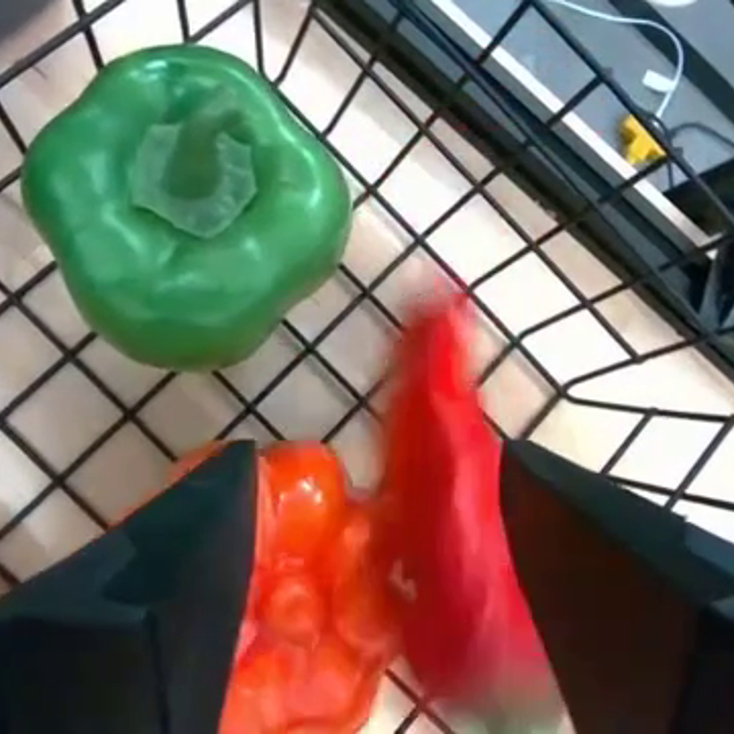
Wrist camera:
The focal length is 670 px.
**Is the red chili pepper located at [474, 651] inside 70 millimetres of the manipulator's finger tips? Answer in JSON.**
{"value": false}

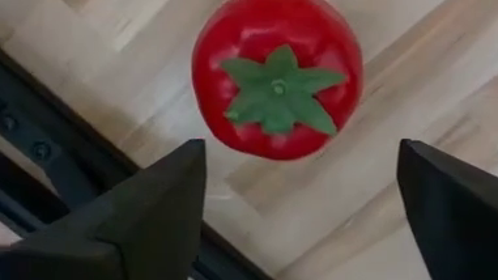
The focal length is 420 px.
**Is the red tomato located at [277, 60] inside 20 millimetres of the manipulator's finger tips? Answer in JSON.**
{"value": false}

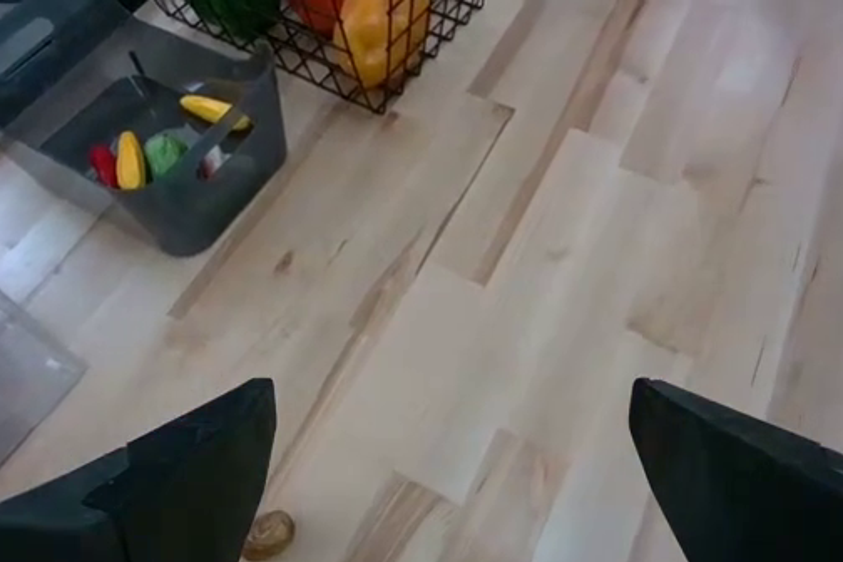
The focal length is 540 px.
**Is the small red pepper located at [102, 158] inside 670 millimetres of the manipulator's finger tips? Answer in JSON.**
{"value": true}

